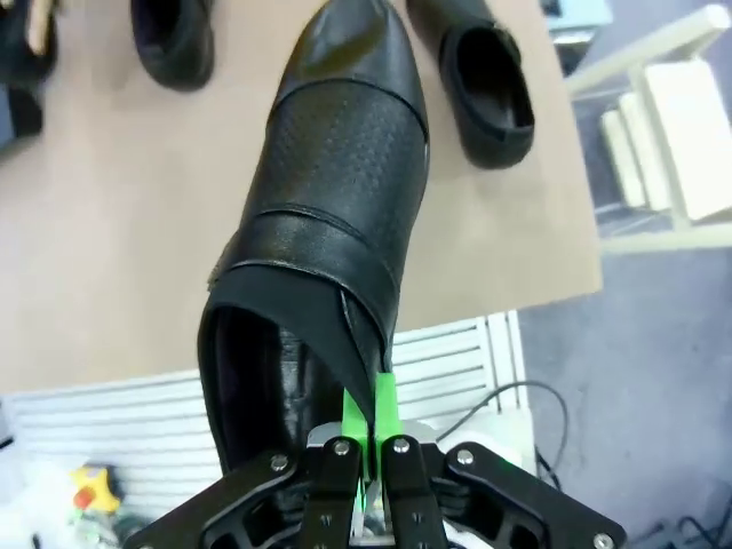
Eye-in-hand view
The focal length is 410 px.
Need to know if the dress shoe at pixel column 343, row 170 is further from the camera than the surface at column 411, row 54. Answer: No
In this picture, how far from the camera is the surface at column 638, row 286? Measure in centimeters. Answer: 129.2 centimeters
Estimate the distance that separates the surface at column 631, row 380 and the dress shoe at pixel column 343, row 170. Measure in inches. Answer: 63.9 inches
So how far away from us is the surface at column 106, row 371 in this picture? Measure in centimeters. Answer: 46.6 centimeters
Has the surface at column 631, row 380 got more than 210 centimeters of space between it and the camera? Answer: No
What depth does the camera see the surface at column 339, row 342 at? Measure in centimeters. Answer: 12.8 centimeters
